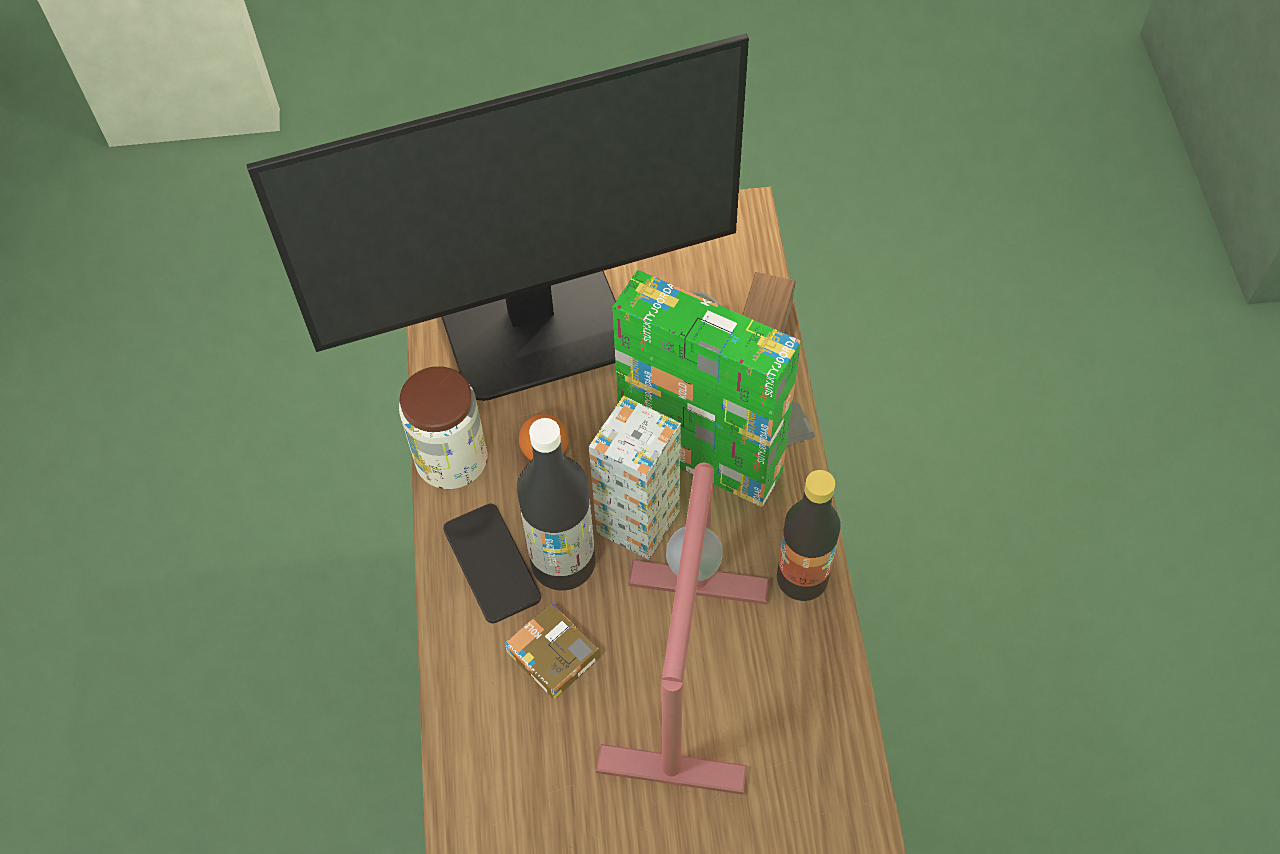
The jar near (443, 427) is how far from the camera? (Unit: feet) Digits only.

5.4

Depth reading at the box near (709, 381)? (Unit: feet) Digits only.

5.1

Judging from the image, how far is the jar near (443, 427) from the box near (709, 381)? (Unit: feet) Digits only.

1.0

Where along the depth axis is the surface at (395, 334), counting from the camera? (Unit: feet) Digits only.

8.9

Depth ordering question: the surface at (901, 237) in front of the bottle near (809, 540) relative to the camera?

no

